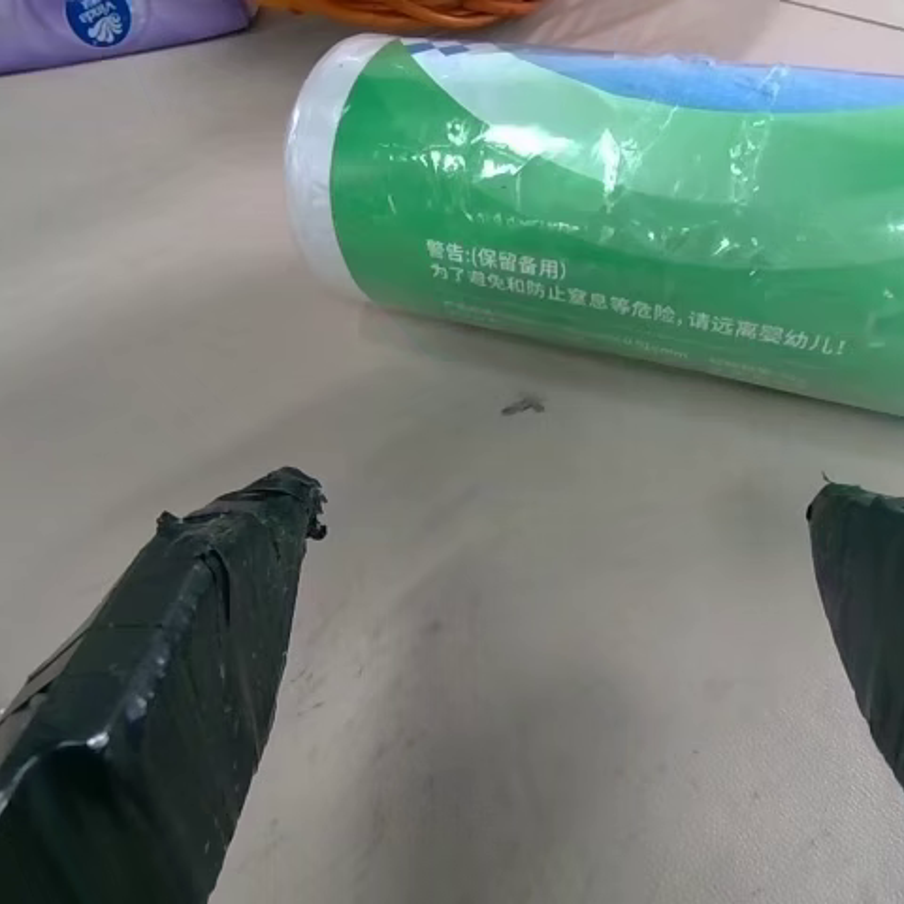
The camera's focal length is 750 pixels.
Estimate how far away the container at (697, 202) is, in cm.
13.4
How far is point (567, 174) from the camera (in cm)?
13.2
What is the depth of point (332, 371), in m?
0.170
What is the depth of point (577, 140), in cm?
13.2
